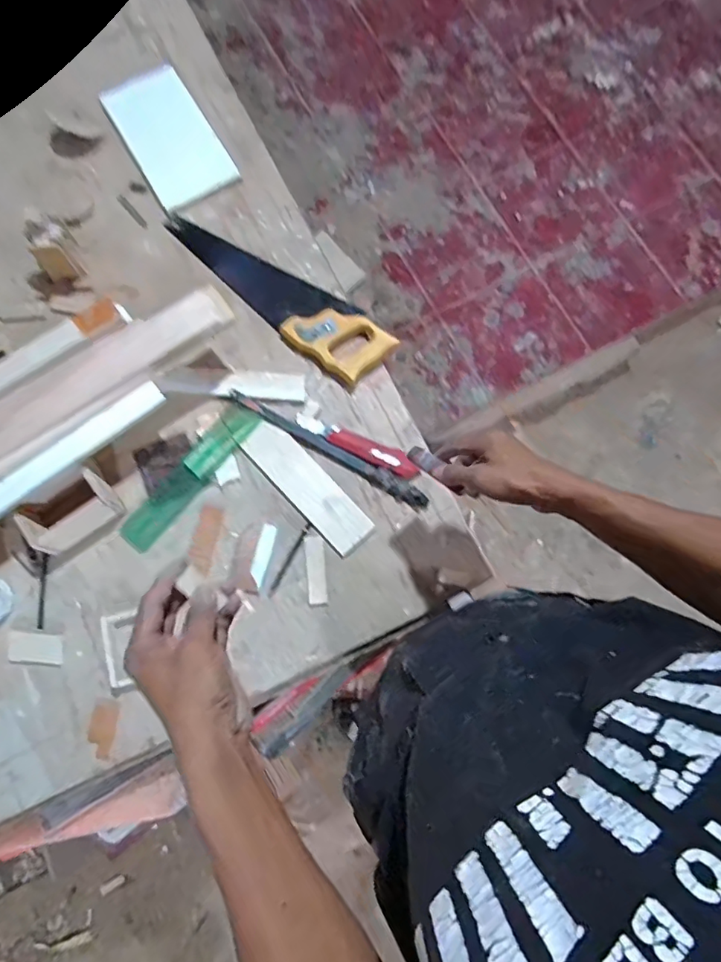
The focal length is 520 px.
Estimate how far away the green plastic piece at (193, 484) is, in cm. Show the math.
Edges: (250, 411), (129, 544)
True span across the line of sight ≈ 24.7 cm
Apparent span = √((250 − 129)² + (544 − 411)²) = 180 px
Distance = focal length × true span ÷ apparent span = 520 × 24.7 ÷ 180 = 71.4 cm
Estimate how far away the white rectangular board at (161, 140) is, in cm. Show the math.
Edges: (134, 78), (205, 198)
True span across the line of sight ≈ 22.3 cm
Apparent span = √((205 − 134)² + (198 − 78)²) = 139 px
Distance = focal length × true span ÷ apparent span = 520 × 22.3 ÷ 139 = 83.4 cm
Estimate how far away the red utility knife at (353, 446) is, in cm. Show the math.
Edges: (298, 417), (419, 472)
True span across the line of sight ≈ 18.5 cm
Apparent span = √((419 − 298)² + (472 − 417)²) = 133 px
Distance = focal length × true span ÷ apparent span = 520 × 18.5 ÷ 133 = 72.3 cm
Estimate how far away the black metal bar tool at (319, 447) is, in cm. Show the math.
Edges: (232, 392), (427, 505)
True span across the line of sight ≈ 31.2 cm
Apparent span = √((427 − 232)² + (505 − 392)²) = 225 px
Distance = focal length × true span ÷ apparent span = 520 × 31.2 ÷ 225 = 72.1 cm
